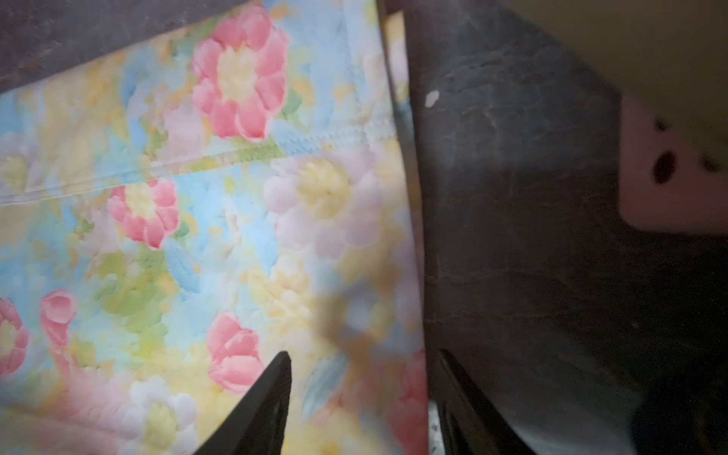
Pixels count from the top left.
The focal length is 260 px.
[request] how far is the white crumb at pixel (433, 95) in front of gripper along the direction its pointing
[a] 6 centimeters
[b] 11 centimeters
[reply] [a] 6 centimeters
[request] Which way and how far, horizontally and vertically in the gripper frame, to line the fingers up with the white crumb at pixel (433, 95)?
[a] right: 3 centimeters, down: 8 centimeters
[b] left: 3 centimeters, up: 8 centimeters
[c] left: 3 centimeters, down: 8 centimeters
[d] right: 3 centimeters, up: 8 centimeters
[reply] [d] right: 3 centimeters, up: 8 centimeters
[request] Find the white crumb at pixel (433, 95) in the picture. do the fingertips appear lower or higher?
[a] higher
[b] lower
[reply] [b] lower
